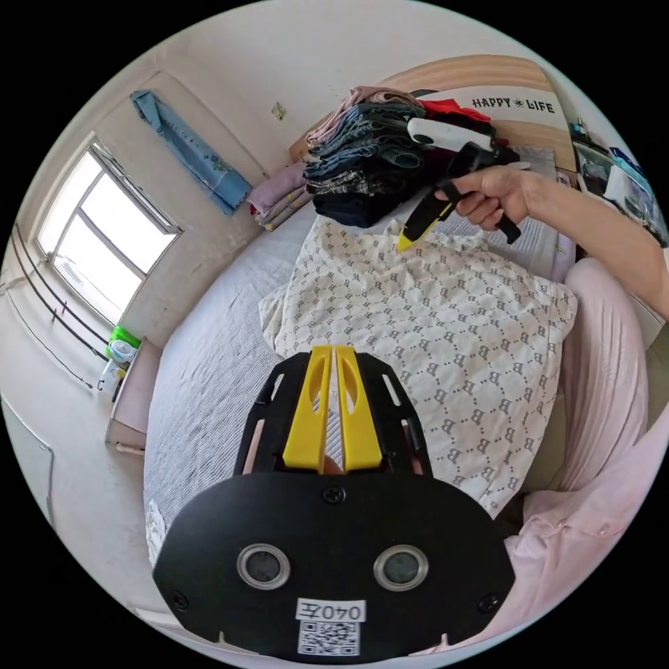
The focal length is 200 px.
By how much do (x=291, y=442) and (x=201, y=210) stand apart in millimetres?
2127

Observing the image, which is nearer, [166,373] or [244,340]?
[244,340]

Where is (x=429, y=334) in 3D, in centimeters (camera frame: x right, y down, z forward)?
(12.1, -0.8, 24.6)

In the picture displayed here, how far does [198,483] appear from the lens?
0.364 meters

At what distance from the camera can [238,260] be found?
1.458 metres

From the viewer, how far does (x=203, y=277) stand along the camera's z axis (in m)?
1.601

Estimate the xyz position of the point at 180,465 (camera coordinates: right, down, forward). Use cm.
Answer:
(-54.0, 42.6, 45.3)

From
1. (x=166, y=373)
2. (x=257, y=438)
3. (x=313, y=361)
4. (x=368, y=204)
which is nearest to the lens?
(x=257, y=438)

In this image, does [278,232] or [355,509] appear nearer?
[355,509]

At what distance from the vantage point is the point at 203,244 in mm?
1463

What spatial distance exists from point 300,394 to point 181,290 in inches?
84.62

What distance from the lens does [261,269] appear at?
0.946 metres

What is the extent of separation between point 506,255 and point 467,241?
85mm

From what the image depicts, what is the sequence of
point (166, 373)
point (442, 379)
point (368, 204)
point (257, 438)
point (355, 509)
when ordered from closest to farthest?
point (355, 509)
point (257, 438)
point (442, 379)
point (368, 204)
point (166, 373)

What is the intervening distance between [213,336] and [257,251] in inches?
29.09

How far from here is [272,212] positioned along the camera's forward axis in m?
1.311

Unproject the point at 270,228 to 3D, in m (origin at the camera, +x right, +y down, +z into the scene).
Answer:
(-0.542, -0.885, 1.365)

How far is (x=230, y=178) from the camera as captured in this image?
1.186 meters

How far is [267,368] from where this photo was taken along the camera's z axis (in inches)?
17.21

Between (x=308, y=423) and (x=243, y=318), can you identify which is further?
(x=243, y=318)

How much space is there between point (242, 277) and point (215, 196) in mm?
1037

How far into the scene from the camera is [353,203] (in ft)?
1.880

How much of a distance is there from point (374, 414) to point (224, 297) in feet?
4.124
